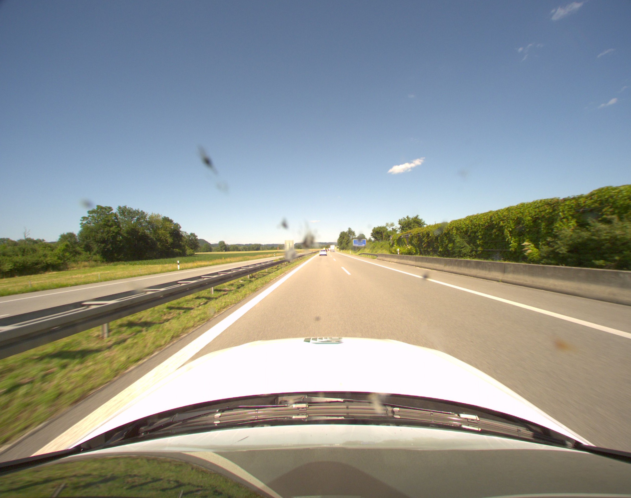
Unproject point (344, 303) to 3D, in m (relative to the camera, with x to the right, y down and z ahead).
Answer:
(0.68, 1.53, 6.56)

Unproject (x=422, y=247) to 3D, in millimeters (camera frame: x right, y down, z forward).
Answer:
(9952, -21, 23025)

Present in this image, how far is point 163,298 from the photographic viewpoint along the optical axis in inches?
202

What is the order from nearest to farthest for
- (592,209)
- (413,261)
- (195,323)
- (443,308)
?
(195,323), (443,308), (592,209), (413,261)

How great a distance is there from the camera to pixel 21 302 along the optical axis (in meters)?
9.01

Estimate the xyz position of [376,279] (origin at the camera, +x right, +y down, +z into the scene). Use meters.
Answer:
(2.82, 1.55, 11.79)

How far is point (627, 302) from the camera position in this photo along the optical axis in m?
6.16

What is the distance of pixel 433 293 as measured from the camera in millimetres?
7888

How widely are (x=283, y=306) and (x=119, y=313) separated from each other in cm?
331

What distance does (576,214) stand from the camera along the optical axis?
9002 millimetres

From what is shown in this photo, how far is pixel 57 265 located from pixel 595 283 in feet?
230

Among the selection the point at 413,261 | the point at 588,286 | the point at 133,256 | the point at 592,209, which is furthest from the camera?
the point at 133,256

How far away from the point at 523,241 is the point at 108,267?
6633 centimetres

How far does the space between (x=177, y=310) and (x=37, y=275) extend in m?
53.9

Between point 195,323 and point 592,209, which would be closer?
point 195,323

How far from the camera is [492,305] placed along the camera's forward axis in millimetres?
6126

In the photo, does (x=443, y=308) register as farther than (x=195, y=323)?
Yes

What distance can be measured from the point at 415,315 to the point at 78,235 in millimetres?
81321

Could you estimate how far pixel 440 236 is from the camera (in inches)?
758

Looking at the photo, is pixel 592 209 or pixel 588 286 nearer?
pixel 588 286

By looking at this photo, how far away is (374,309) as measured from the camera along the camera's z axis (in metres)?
5.84

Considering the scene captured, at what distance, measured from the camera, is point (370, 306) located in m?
6.17

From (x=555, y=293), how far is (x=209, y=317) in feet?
34.6
